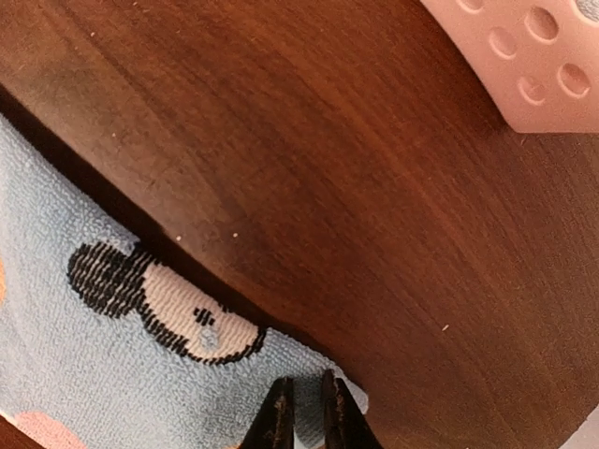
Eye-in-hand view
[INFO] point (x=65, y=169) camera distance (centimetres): 8
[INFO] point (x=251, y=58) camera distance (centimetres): 8
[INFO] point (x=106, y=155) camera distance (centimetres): 8
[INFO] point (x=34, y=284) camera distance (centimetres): 8
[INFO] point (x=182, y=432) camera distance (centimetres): 9
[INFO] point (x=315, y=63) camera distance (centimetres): 8
